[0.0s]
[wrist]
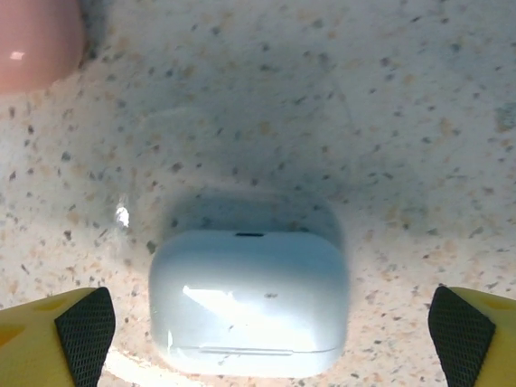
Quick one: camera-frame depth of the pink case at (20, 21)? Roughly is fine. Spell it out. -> Eighty-one millimetres.
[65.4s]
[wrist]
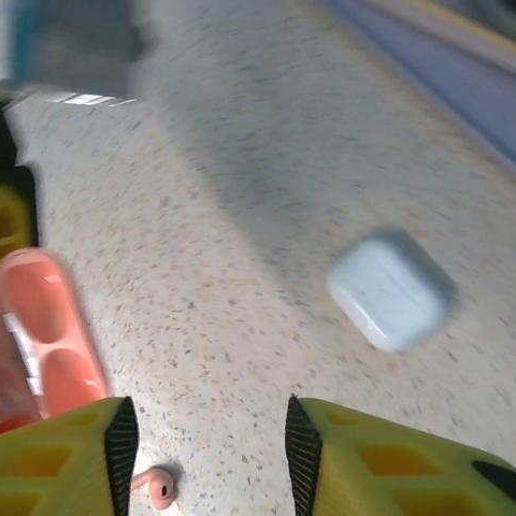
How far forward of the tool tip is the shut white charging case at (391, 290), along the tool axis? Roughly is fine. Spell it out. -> One hundred twenty-three millimetres.
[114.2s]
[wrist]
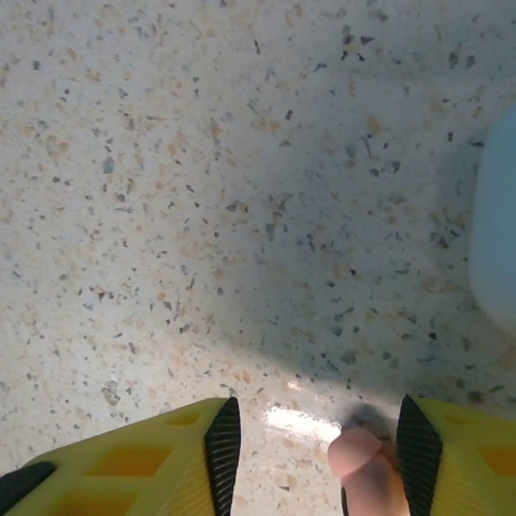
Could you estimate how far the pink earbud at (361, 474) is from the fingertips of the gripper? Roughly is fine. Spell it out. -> Eighteen millimetres.
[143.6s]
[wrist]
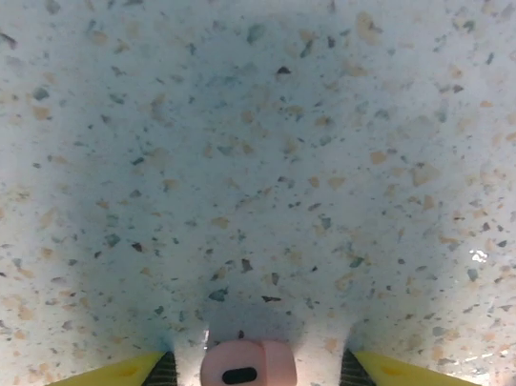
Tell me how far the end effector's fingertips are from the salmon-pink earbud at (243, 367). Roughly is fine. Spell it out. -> Twelve millimetres.
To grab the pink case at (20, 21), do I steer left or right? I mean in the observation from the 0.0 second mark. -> Left.
